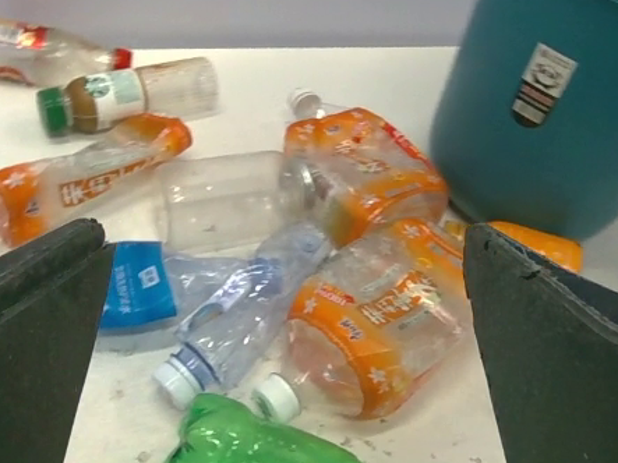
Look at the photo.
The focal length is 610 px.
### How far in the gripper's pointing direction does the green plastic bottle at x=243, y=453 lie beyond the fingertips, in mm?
Around 8 mm

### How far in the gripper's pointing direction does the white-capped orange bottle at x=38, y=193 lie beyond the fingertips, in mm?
Around 192 mm

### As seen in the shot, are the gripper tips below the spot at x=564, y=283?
No

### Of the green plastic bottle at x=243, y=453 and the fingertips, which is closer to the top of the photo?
The fingertips

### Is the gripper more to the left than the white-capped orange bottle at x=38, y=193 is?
No

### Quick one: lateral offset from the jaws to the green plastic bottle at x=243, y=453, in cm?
Left: 2.9 cm

